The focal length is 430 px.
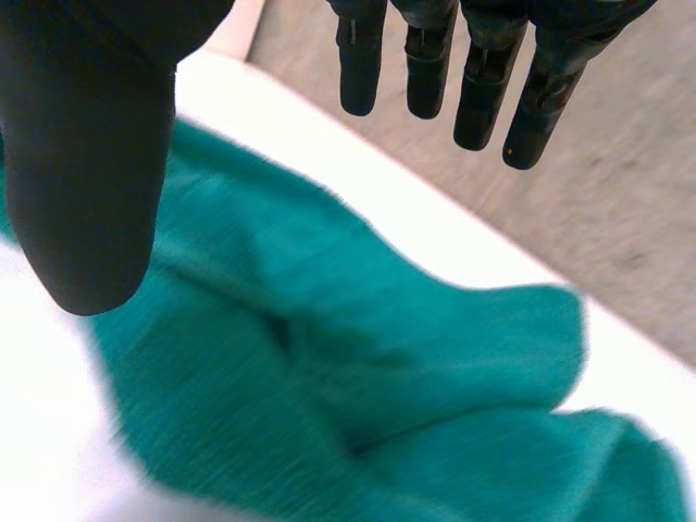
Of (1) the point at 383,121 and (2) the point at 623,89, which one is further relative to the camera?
(1) the point at 383,121

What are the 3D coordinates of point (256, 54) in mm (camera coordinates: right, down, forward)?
(-180, -415, 873)

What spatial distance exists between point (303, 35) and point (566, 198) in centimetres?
55.0

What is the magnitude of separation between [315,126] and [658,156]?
47.7cm

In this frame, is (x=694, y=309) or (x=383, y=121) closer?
(x=694, y=309)

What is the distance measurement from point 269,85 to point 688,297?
73.0 centimetres

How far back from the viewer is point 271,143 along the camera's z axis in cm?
55.8

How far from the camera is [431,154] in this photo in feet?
2.272

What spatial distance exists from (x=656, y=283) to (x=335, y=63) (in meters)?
0.608

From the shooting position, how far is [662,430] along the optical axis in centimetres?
37.3

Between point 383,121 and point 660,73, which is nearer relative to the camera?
point 660,73

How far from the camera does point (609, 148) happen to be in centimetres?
54.9

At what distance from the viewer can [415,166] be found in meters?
0.710

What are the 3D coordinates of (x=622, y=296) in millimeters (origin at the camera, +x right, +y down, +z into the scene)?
(371, 52, 566)

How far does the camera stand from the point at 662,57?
0.505 metres

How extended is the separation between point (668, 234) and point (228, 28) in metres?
0.791

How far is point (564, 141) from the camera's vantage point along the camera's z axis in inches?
22.75

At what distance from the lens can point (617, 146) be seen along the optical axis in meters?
0.544

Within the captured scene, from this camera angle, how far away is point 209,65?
732 mm

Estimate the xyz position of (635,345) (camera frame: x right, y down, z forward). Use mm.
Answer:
(352, 106, 513)

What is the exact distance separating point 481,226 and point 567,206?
0.387ft
